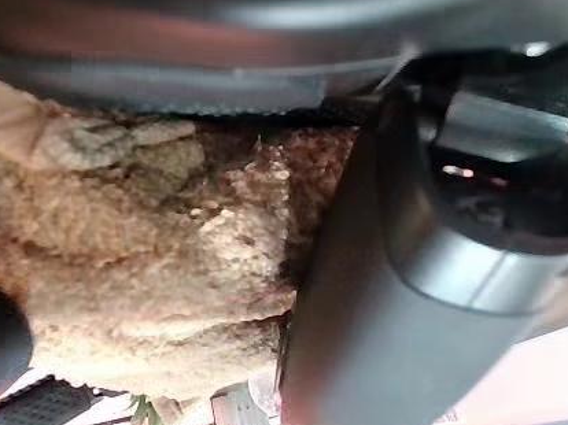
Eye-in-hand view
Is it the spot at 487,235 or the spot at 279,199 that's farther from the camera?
The spot at 279,199.
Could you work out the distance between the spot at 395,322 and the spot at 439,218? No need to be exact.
Around 2 cm.
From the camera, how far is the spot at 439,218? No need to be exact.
Around 5 cm.
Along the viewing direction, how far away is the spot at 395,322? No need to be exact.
Around 6 cm.
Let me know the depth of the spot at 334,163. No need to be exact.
Around 7 cm.
